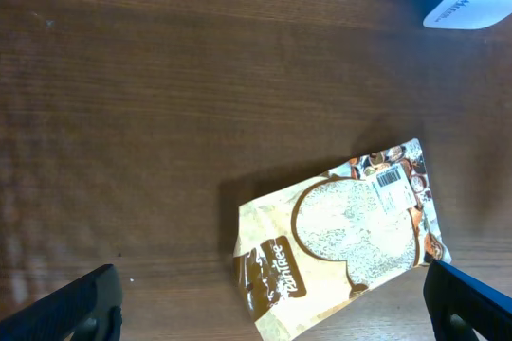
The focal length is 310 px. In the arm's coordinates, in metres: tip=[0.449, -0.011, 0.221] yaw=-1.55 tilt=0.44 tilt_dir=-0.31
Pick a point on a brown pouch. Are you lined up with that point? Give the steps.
Brown pouch: pixel (340, 231)
Going straight down, the gripper lands at: (240, 194)
Offset right in the picture ~ 0.105 m
Offset up in the picture ~ -0.038 m
Picture right, in the arm's axes = (cos(yaw), sin(yaw)) = (cos(-1.55), sin(-1.55)) = (0.021, -1.000)
Picture up, in the arm's axes = (-sin(yaw), cos(yaw)) = (1.000, 0.021)
Move = offset right * picture right + offset up * picture up = 0.105 * (0.021, -1.000) + (-0.038) * (1.000, 0.021) = (-0.036, -0.106) m
New position = tip + move = (0.449, -0.011) + (-0.036, -0.106) = (0.413, -0.117) m
Distance to move = sqrt((-0.036)**2 + (-0.106)**2) = 0.112 m
Lined up (within 0.02 m)? 0.112 >= 0.02, so no
